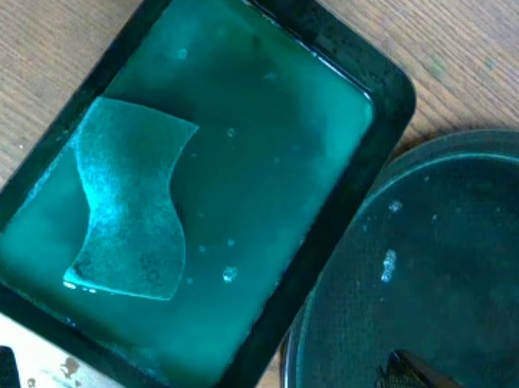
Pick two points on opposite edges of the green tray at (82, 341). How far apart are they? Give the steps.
True size: about 19.0 cm
Edges: (71, 98), (330, 254)
Apparent size = sqrt((330 - 71)^2 + (254 - 98)^2) = 302 px
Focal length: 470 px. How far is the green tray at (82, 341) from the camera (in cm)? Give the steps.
Depth = focal length * true size / apparent size = 470 * 19.0 / 302 = 29.6 cm
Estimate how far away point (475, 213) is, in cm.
36.3
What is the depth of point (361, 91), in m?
0.350
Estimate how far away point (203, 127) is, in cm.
32.4
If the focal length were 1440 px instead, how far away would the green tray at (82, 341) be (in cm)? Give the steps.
Depth = focal length * true size / apparent size = 1440 * 19.0 / 302 = 90.6 cm
